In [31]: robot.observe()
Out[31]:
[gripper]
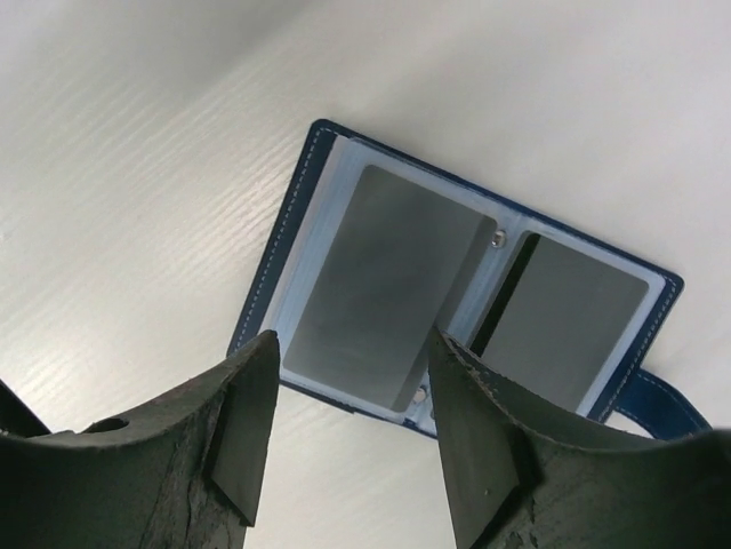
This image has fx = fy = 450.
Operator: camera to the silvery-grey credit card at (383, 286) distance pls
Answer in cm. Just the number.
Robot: 17.2
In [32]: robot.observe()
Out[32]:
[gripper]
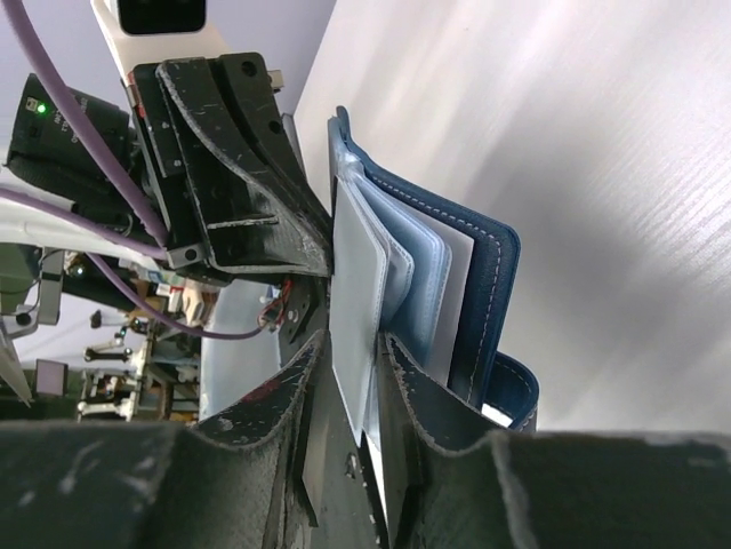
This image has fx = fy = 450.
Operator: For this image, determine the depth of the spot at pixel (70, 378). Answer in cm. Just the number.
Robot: 319.3
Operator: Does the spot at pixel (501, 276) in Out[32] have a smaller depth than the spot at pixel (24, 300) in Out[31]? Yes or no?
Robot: yes
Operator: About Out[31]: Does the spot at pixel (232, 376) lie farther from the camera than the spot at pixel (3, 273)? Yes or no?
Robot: no
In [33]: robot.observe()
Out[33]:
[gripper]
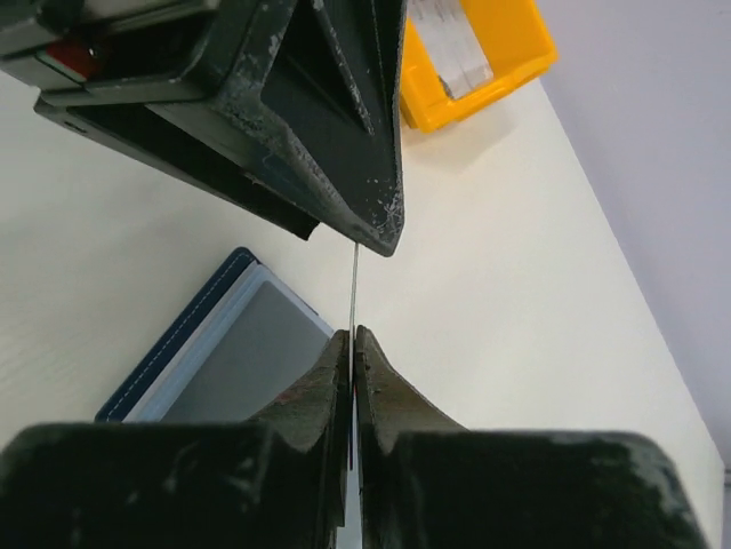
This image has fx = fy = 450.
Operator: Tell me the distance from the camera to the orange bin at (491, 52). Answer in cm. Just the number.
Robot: 43.3
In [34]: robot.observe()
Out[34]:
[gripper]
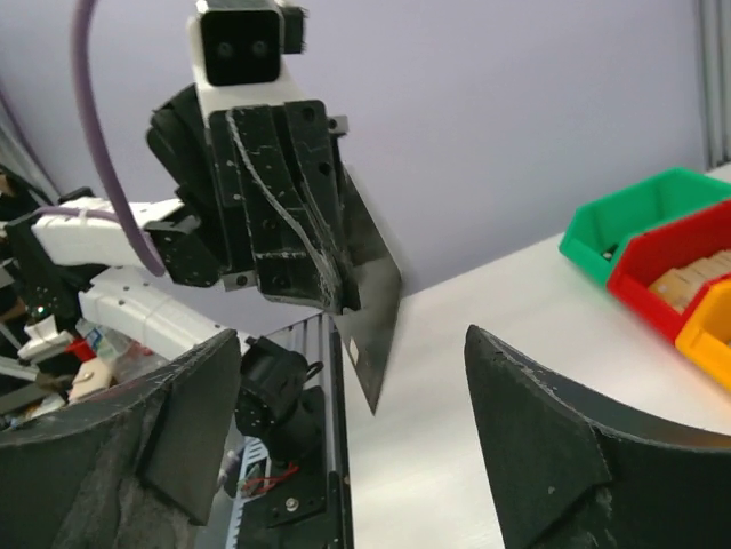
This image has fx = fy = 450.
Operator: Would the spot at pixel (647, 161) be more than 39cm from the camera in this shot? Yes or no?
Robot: yes
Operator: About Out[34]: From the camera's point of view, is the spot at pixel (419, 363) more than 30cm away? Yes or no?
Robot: yes
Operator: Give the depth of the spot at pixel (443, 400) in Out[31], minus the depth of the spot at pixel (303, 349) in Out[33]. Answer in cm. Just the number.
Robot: -11.7
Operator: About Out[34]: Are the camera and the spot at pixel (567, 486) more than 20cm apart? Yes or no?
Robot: no
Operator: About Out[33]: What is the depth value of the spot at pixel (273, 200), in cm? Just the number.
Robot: 13.7
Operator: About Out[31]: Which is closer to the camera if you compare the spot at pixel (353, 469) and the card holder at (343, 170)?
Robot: card holder at (343, 170)
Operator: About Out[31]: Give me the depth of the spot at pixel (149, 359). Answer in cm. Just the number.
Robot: 18.7
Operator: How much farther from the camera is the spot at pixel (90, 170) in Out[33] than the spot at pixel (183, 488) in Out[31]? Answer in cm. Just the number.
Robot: 13.1
